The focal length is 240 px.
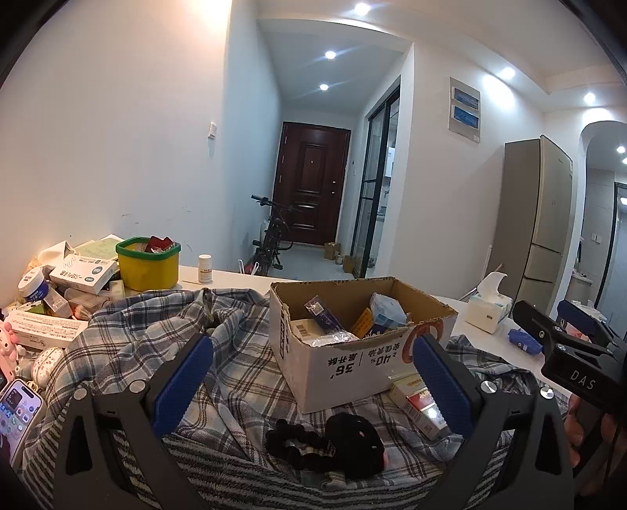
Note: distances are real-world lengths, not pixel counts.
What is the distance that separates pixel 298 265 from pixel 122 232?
102.27 inches

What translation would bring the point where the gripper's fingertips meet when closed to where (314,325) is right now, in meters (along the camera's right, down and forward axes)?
(0.002, 0.041, 0.163)

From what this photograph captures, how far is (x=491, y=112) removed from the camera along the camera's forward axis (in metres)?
1.30

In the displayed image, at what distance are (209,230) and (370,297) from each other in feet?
4.48

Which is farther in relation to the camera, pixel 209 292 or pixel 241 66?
pixel 241 66

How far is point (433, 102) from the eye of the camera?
1.32m

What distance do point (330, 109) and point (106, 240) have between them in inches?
158.45

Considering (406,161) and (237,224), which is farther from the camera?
(237,224)

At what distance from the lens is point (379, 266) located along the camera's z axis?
6.139 ft

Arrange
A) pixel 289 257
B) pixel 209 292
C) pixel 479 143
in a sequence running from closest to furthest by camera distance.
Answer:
pixel 209 292, pixel 479 143, pixel 289 257

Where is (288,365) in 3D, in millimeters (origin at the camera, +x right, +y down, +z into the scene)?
(-27, 108, 244)

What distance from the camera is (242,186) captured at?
2.08 meters

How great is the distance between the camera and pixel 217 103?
1.11 metres

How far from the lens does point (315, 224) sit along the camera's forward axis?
4243mm

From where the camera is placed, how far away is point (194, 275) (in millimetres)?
532

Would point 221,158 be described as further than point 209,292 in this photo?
Yes

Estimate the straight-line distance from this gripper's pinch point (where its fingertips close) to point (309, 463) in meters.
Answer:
0.12

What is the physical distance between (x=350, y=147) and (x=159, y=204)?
144.17 inches

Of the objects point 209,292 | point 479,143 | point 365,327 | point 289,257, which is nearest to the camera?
point 365,327

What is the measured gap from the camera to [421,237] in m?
1.62

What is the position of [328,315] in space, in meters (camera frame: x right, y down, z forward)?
(0.019, 0.058, 0.277)

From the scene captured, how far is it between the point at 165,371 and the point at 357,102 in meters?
3.81

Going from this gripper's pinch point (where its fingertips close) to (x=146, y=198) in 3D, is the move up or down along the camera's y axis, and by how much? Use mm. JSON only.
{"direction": "up", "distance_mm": 288}

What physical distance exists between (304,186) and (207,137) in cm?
301.6

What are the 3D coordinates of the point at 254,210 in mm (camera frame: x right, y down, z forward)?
(-701, -656, 2801)

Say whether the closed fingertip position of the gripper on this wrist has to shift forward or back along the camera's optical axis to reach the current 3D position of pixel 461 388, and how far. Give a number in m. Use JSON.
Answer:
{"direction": "back", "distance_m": 0.066}

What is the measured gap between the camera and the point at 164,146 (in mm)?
758
